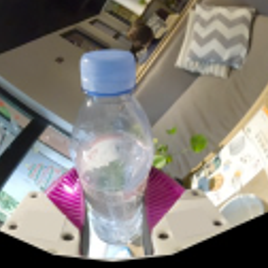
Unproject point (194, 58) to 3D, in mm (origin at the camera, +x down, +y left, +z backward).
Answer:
(-447, -388, -1043)

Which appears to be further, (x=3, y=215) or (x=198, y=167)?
(x=3, y=215)

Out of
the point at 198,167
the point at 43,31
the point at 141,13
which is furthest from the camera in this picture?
the point at 141,13

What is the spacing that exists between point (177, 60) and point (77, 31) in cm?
370.4

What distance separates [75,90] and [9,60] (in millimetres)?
965

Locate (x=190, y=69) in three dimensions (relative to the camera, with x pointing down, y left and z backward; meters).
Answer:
(-0.410, -0.382, -1.138)

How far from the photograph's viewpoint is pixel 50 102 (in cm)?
182.9

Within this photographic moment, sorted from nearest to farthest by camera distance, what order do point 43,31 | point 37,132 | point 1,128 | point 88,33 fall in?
point 1,128
point 37,132
point 43,31
point 88,33

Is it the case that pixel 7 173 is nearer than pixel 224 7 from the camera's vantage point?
No

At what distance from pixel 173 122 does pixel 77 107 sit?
1.240m

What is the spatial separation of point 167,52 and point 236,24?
559 millimetres

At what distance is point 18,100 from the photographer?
5.484 feet

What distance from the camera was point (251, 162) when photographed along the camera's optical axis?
1.207 feet

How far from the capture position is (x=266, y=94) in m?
0.396

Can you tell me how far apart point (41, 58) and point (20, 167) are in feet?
5.569

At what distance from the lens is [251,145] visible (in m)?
0.390

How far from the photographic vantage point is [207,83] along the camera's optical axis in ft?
3.600

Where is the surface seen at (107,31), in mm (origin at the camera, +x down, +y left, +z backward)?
(-3046, 759, -4885)

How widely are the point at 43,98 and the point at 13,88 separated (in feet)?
1.172

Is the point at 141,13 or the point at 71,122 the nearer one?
the point at 71,122

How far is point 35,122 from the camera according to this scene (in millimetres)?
1662

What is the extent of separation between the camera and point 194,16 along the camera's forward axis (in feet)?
3.254

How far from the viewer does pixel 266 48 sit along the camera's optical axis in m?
0.677
